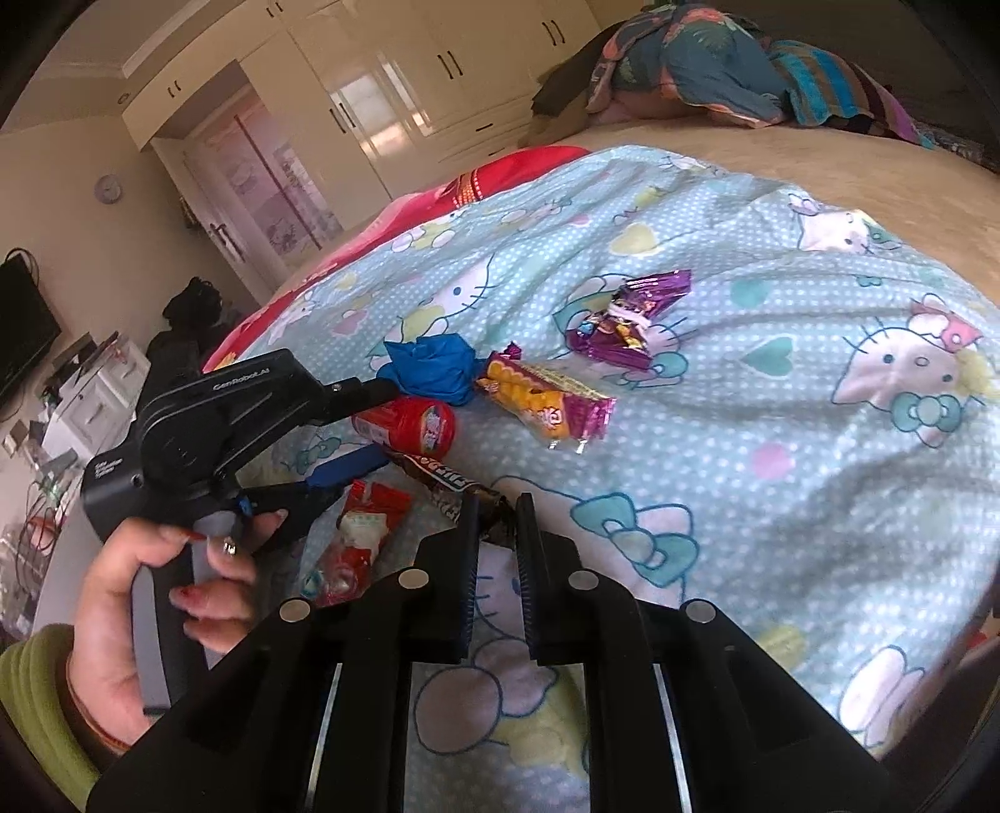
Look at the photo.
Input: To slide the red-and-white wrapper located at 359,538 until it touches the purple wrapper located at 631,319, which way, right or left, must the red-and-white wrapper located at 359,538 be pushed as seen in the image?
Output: right
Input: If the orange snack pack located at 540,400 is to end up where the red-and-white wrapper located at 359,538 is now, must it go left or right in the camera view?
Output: left
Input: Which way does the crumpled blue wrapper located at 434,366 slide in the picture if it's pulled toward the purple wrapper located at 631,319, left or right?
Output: right
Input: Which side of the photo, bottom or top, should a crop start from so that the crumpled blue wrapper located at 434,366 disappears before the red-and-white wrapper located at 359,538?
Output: top
